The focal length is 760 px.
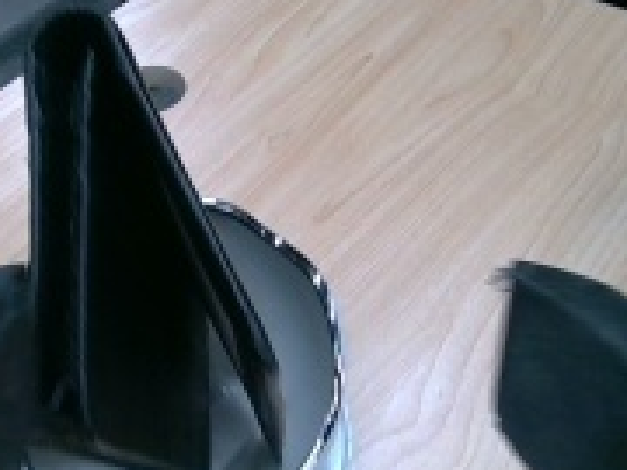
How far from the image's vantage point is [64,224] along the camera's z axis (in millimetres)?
158

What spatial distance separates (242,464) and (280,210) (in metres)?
0.164

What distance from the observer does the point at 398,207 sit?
0.433m

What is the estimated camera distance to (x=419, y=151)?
0.462 metres

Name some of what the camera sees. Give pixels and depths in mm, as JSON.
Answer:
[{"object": "wallet", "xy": [123, 255], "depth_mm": 176}]

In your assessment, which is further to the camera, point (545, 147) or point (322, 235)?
point (545, 147)

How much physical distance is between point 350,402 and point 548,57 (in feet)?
0.938

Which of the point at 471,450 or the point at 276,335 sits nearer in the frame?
the point at 276,335

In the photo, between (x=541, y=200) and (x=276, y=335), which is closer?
(x=276, y=335)

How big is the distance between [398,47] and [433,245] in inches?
6.72

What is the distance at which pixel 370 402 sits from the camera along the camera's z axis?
35.4cm

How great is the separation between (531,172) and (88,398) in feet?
1.133

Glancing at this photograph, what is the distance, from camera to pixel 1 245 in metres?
0.405

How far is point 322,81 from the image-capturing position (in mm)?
500

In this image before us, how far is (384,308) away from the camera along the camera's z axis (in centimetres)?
38.9

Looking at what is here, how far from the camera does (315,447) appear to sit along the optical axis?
0.856ft

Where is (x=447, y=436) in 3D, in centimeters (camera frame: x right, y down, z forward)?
(5.8, 9.0, 34.6)

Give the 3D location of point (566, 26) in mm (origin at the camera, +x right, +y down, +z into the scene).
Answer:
(164, -138, 543)
